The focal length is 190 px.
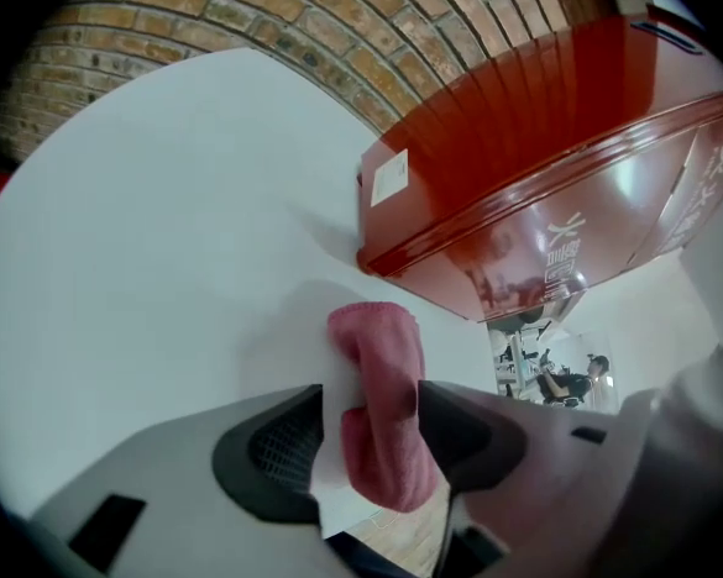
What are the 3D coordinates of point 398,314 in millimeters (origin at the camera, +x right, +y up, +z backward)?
(21, -15, -103)

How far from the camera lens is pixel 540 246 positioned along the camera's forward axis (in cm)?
10.8

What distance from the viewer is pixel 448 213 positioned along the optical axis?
97 millimetres

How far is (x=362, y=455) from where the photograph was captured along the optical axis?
0.320 feet

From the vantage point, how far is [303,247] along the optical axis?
13.5 cm

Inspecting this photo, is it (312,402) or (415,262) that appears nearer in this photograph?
(312,402)

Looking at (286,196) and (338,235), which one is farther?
(338,235)

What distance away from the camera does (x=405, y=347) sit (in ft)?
0.325

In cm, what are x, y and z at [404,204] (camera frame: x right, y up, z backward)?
(3.1, 6.2, -12.6)

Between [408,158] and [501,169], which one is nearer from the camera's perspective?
[501,169]

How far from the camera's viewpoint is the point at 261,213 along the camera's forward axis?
4.71 inches

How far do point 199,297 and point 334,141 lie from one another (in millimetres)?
257

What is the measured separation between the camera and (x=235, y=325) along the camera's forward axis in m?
0.089

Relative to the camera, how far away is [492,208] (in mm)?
85

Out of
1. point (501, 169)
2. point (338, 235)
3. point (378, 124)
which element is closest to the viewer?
point (501, 169)

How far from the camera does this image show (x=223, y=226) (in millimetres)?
100

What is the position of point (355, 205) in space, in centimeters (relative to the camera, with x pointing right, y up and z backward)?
(-0.7, 9.3, -19.7)

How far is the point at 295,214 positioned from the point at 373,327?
108 millimetres

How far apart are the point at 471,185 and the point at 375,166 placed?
124 mm

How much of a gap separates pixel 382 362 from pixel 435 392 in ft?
0.104

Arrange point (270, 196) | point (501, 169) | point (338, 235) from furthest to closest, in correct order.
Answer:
point (338, 235), point (270, 196), point (501, 169)

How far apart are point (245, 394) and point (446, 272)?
16.5cm

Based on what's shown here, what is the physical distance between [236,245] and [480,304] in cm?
27.5
